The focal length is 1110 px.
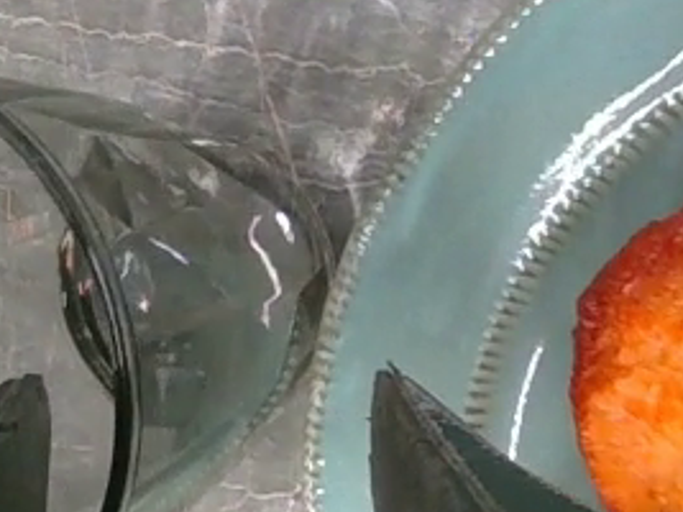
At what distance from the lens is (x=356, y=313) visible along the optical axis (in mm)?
193

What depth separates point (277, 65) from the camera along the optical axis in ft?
0.706

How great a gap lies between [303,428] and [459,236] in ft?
0.193

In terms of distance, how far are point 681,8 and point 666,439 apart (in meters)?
0.063

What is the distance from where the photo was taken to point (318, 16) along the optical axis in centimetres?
21.1

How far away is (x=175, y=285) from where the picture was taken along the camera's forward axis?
0.147 meters

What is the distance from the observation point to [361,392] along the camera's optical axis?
195 millimetres

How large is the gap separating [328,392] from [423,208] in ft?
0.122

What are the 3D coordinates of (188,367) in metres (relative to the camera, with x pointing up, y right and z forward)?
(-0.015, -0.021, 0.148)

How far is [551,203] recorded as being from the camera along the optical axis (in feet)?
0.595

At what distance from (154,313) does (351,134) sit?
83 millimetres

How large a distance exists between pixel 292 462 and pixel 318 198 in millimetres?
54

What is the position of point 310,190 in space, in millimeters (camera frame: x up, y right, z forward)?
(13, -7, 216)

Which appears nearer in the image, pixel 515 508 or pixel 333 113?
pixel 515 508

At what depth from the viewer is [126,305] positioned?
130 mm

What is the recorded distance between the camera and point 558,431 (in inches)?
7.45

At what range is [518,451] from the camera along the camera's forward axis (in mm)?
192

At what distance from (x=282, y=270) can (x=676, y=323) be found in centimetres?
6.6

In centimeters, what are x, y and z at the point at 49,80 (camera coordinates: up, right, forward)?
(3.8, -6.4, 23.6)
